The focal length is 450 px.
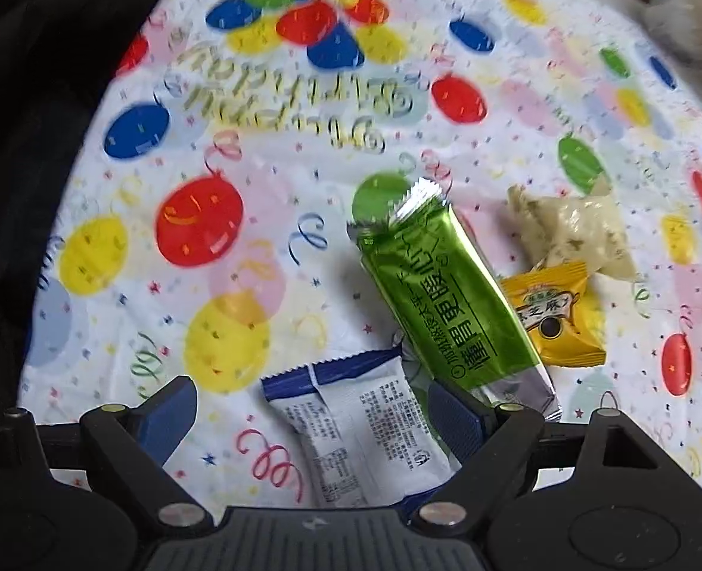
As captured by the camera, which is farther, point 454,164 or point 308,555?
point 454,164

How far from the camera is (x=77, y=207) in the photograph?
20.5 centimetres

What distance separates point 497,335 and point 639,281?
15.6 centimetres

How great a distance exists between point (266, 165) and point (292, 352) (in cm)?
10.2

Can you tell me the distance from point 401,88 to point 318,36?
0.233ft

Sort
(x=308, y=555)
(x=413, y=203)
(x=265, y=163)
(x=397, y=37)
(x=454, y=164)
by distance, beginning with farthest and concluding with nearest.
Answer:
(x=397, y=37), (x=454, y=164), (x=265, y=163), (x=413, y=203), (x=308, y=555)

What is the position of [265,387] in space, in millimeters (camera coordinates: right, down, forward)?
(-35, 43, 181)

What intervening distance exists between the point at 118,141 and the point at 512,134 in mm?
251

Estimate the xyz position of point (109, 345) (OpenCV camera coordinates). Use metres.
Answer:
(-0.111, 0.029, 0.185)

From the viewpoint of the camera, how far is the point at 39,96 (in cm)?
29.2

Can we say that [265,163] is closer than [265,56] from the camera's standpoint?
Yes

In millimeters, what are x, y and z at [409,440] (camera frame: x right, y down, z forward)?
(26, 66, 183)

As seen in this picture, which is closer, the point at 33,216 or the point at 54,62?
the point at 54,62

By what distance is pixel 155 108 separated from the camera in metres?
0.235

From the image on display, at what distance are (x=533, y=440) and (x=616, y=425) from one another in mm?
22

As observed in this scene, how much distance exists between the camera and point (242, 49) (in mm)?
264

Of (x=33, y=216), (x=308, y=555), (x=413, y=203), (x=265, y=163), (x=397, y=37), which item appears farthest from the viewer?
(x=33, y=216)

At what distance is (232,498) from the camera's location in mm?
173

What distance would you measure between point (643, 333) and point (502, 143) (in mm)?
157

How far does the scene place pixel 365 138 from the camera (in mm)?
253

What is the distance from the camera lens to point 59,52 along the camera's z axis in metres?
0.268

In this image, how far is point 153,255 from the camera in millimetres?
205

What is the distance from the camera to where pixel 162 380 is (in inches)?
7.29
